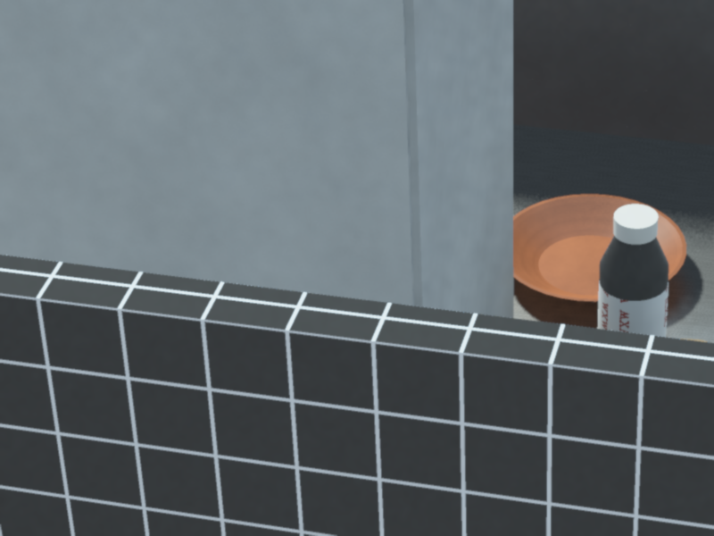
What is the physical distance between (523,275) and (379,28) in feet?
1.763

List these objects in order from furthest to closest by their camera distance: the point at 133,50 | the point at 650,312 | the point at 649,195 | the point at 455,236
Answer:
the point at 649,195 > the point at 650,312 > the point at 455,236 > the point at 133,50

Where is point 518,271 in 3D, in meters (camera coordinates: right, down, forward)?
(0.121, 0.002, 1.707)

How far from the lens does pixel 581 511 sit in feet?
2.285

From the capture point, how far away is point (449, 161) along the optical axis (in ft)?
4.327

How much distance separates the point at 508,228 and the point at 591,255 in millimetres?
229

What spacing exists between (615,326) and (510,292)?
0.256 feet

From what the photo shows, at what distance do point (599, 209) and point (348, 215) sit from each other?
0.540m

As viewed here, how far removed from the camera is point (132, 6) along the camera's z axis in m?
1.229

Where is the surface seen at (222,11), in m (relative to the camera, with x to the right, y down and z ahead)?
(-0.072, -0.137, 1.215)

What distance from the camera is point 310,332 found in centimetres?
68.5

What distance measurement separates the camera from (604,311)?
1.583 m

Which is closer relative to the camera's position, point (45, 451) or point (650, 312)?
point (45, 451)

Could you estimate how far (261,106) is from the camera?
1244 mm

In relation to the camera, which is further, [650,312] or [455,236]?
[650,312]

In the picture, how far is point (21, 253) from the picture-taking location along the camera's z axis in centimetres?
135.0

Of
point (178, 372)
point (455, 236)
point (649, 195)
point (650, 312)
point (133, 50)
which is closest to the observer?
point (178, 372)

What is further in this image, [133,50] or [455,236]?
[455,236]

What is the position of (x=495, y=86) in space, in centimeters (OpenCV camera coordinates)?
(8.7, -11.4, 142.7)

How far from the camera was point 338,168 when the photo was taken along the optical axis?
4.111 feet

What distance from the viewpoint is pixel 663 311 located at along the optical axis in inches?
62.25

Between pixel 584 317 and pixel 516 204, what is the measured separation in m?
0.160

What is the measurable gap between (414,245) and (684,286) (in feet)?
1.603
